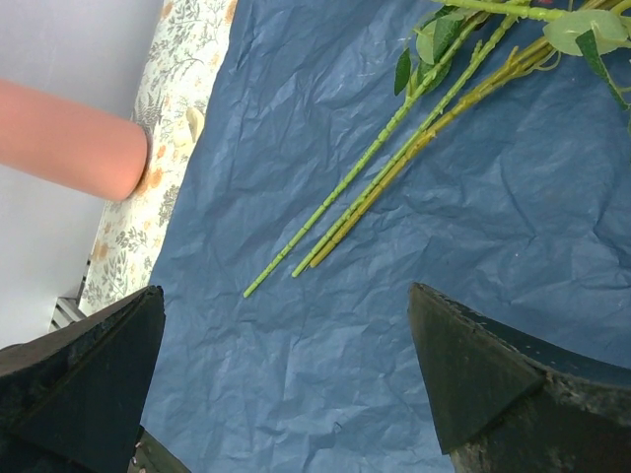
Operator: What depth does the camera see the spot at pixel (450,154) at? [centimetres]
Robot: 28.6 cm
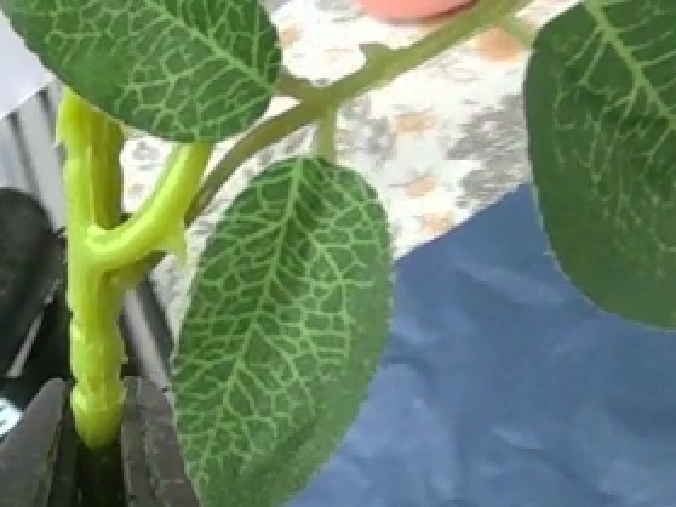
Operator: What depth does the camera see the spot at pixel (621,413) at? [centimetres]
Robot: 42.7 cm
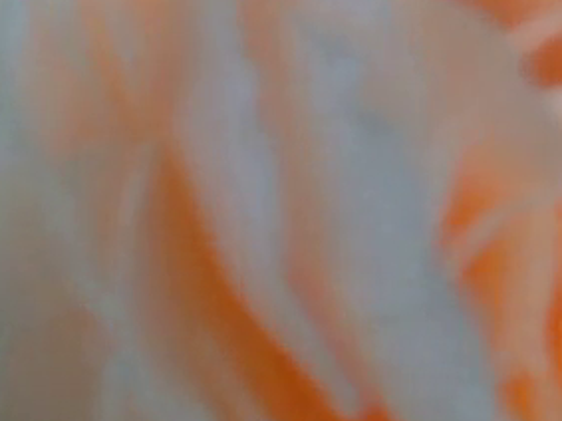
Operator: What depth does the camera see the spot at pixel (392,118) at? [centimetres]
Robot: 5.5 cm
